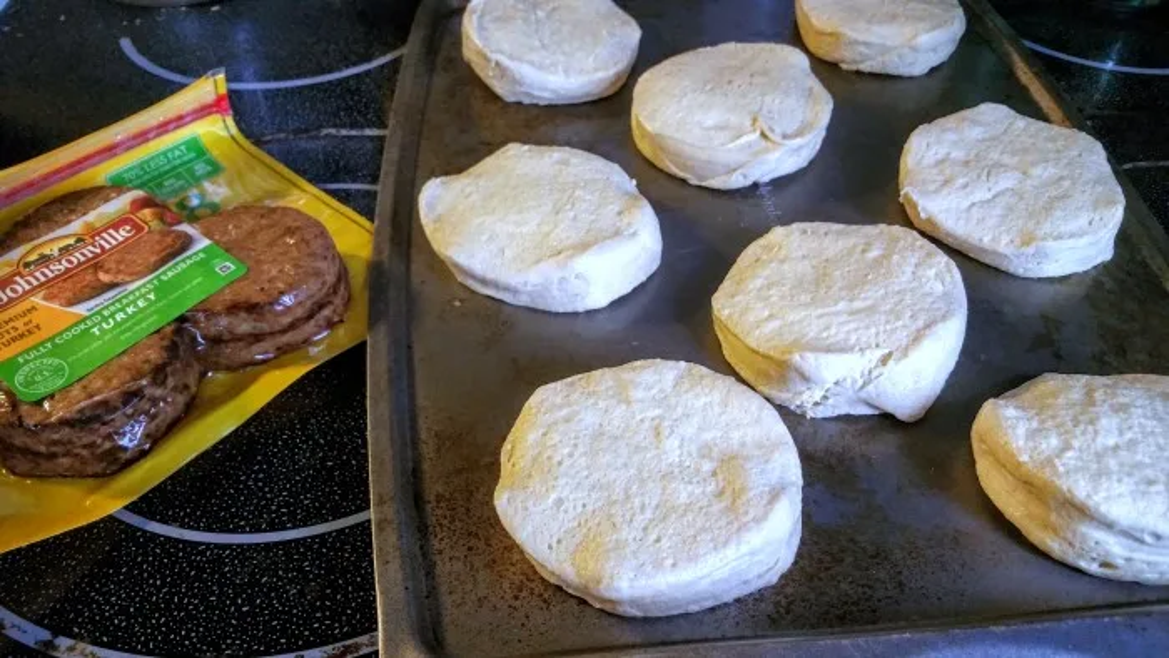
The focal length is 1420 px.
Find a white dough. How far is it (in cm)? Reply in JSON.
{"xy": [652, 488], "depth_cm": 36.8}
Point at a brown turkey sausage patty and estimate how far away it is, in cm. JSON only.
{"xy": [269, 286], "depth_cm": 41.2}
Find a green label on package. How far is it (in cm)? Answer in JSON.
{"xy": [169, 169], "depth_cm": 46.7}
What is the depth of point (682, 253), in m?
0.448
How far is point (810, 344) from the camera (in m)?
0.400
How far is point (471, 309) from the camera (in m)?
0.430
